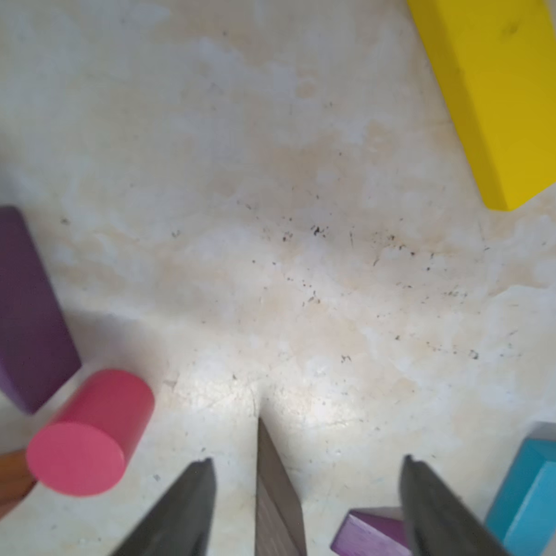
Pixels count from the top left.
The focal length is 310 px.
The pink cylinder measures 0.028 meters across.
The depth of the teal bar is 0.151 meters.
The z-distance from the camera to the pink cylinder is 0.101 meters.
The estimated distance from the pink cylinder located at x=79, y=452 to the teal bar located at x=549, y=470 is 0.202 meters.
